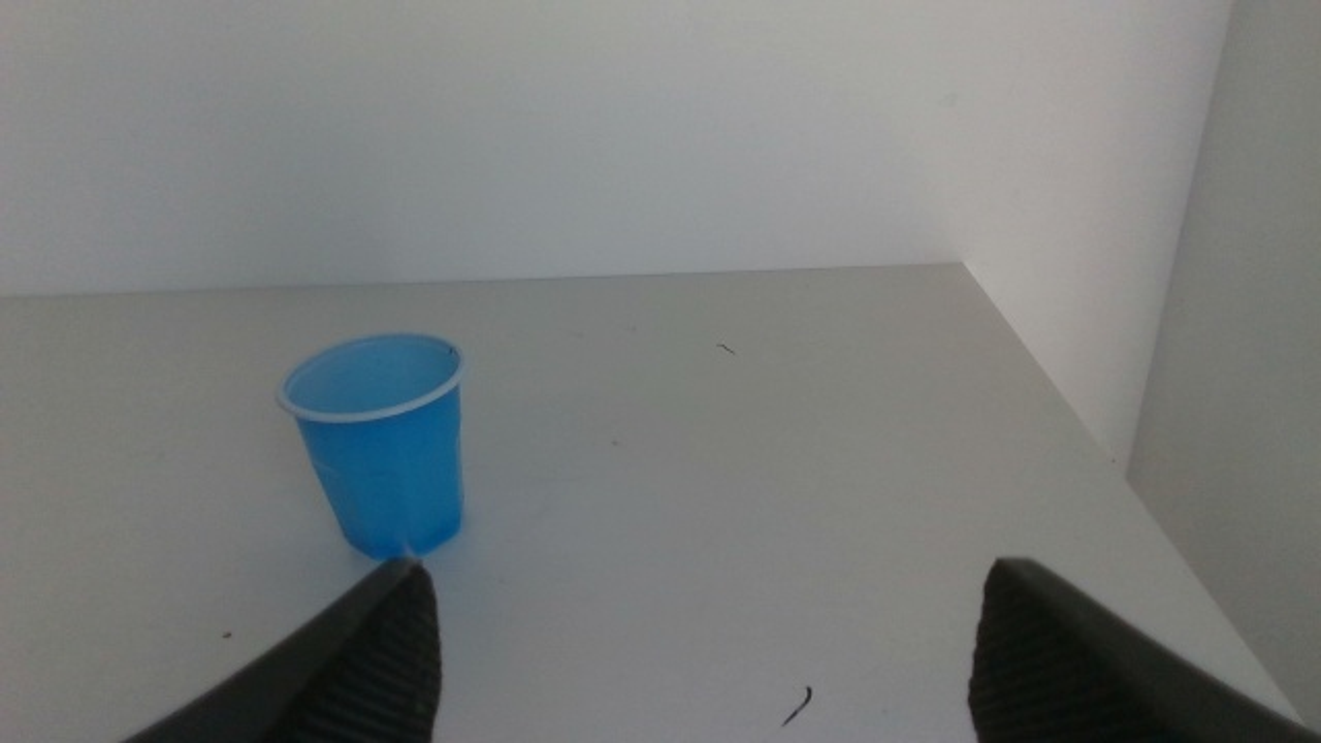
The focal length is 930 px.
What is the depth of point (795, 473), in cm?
42.5
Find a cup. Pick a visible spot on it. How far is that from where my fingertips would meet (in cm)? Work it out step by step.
Where the fingertips would meet: at (704, 628), depth ≈ 11.9 cm
Cup: at (382, 446), depth ≈ 35.0 cm
Forward = object depth − fingertip depth = 35.0 − 11.9 = 23.1 cm
Right of the fingertips ≈ -10.6 cm
Down from the fingertips ≈ -0.6 cm
Straight-line distance = √(forward² + right² + down²) = √(23.1² + (-10.6)² + (-0.6)²) = 25.4 cm
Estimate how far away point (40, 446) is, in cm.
47.7
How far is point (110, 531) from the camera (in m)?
0.411
